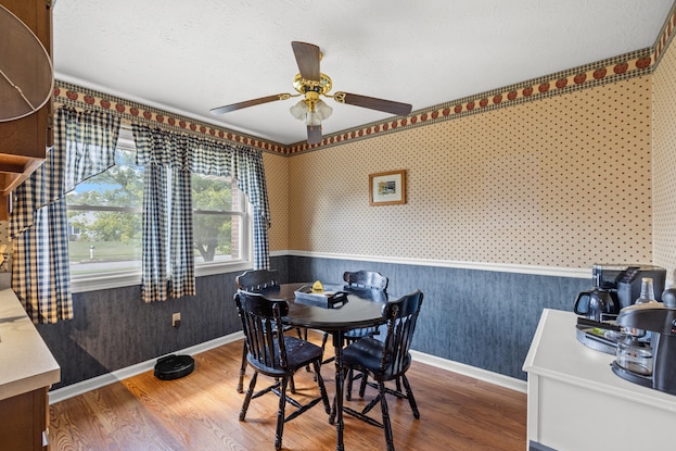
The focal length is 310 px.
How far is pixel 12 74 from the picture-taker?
2.96 ft

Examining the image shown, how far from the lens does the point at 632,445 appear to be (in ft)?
3.07

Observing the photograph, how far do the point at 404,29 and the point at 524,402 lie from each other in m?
2.75

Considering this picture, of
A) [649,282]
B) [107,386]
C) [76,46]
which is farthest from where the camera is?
[107,386]

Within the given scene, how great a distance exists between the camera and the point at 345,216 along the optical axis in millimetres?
3718

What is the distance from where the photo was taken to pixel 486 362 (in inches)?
107

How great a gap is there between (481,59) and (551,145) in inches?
34.6

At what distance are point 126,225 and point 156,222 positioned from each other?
28 cm

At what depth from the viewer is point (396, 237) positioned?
3.28 m

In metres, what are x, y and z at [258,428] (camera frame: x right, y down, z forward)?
(-0.53, 1.35, 2.07)

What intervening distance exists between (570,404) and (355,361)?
1.21 metres

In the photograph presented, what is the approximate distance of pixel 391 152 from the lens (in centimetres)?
333

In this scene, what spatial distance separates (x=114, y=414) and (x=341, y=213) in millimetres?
2703

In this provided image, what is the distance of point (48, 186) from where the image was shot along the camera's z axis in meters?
2.27

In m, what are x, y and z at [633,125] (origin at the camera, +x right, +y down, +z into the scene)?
(1.99, -0.67, 2.12)

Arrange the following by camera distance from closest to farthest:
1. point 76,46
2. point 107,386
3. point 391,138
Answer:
point 76,46 → point 107,386 → point 391,138

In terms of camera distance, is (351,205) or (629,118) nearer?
(629,118)

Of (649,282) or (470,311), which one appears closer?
(649,282)

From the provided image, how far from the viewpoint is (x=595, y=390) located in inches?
38.6

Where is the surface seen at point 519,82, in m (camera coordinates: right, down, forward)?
(1.46, -1.15, 2.52)

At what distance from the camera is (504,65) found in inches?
89.2

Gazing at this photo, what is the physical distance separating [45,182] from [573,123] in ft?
12.8

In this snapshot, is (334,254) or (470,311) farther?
(334,254)
